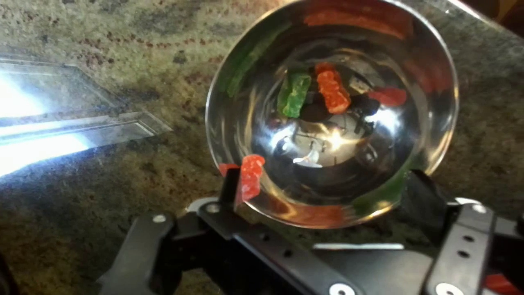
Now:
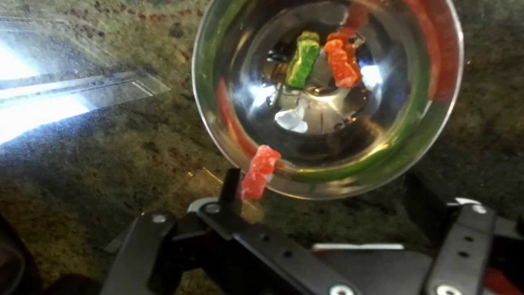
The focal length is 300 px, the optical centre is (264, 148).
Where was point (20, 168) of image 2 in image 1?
[18, 191]
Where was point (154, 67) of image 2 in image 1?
[157, 91]
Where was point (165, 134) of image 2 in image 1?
[164, 155]
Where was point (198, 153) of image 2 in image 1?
[195, 174]
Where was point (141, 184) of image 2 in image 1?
[137, 206]
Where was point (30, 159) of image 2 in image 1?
[29, 182]
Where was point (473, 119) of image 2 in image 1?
[460, 137]
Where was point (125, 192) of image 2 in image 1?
[120, 215]
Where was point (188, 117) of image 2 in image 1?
[187, 138]
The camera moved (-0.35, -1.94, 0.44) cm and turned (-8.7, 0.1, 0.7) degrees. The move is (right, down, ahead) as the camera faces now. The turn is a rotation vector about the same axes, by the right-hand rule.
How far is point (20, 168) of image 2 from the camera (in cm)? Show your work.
Match in image 1: (18, 191)
Lens distortion: small
With the camera's turn undone = (18, 191) rotated by (8.7, -0.1, -0.7) degrees = (20, 148)
Parallax in y = 148 - 168 = -20 px
Pixels from centre = 148 - 148 = 0 px
Depth = (focal length * move down - pixels from centre * move ahead) / parallax = (300 * (-1.94) - 0 * 0.44) / (-20) = (-582 - 0) / (-20) = -582 / (-20) = 29.1 cm
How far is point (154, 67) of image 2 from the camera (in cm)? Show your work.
Match in image 1: (157, 91)
Lens distortion: small
With the camera's turn undone = (157, 91) rotated by (8.7, -0.1, -0.7) degrees = (151, 43)
Parallax in y = 43 - 67 = -24 px
Pixels from centre = 43 - 148 = -105 px
Depth = (focal length * move down - pixels from centre * move ahead) / parallax = (300 * (-1.94) - (-105) * 0.44) / (-24) = (-582 - (-46.2)) / (-24) = -535.8 / (-24) = 22.3 cm
